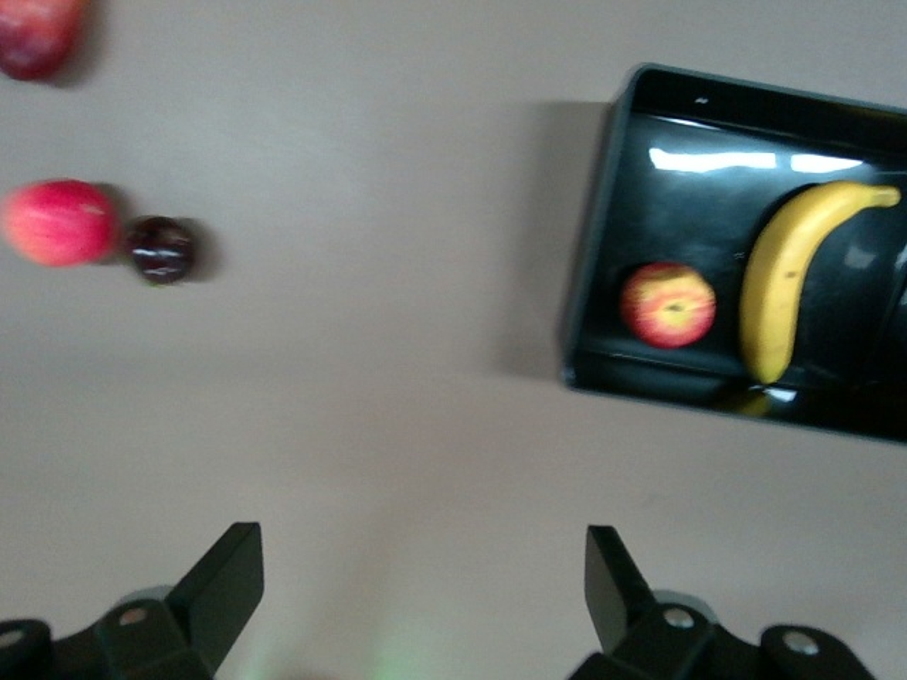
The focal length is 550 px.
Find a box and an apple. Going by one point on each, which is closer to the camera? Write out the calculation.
Box: pixel (612, 228), depth: about 50.0 cm
Apple: pixel (666, 303), depth: about 45.0 cm
Compare the depths: 45.0 < 50.0
Closer to the camera: apple
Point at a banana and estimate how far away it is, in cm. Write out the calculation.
Pixel: (787, 276)
Edge pixels: (741, 348), (853, 181)
Apparent size = sqrt((853 - 741)^2 + (348 - 181)^2) = 201 px
Actual size: about 16.4 cm
Distance from the camera = focal length * actual size / apparent size = 550 * 16.4 / 201 = 44.9 cm
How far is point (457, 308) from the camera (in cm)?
52.4
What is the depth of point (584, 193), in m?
0.49
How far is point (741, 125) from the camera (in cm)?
46.9
